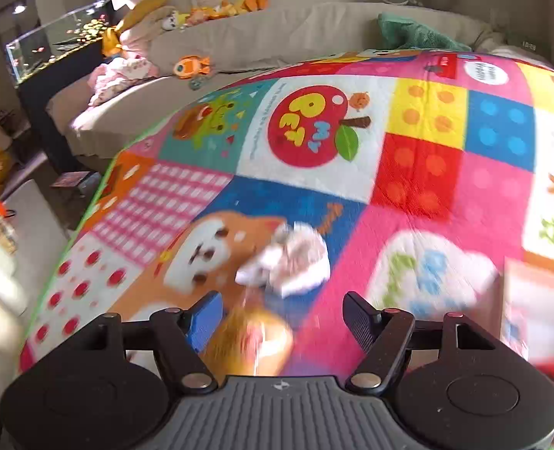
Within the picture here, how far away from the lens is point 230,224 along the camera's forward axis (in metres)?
0.34

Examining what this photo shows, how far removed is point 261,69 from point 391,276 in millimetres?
1158

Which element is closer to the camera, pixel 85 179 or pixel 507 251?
pixel 507 251

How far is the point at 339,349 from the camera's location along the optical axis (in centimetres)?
21.2

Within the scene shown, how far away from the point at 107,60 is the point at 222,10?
1101 millimetres

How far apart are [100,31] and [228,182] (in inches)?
93.52

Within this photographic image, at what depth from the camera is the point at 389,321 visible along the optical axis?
0.09m

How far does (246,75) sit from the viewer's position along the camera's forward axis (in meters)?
1.16

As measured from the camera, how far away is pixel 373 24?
77.1 cm

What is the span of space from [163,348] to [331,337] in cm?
18.2

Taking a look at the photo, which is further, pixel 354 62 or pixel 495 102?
pixel 354 62

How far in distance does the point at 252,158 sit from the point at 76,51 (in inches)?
86.32

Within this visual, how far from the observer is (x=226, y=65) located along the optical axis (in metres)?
1.22

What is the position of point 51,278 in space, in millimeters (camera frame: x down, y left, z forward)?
(86, 366, 353)

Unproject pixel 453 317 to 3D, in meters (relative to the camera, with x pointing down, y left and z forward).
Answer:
(0.030, -0.058, 0.078)

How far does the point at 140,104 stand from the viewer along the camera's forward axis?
3.846ft

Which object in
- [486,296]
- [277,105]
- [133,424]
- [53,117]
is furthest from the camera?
[53,117]

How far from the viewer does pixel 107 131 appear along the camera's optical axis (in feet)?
3.58

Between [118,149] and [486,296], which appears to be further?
[118,149]

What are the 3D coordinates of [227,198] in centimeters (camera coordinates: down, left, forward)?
(-3.6, 6.7, 38.6)

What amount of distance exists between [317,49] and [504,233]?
38.13 inches

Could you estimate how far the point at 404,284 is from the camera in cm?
24.3

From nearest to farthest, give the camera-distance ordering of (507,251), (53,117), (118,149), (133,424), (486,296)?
(133,424), (486,296), (507,251), (118,149), (53,117)
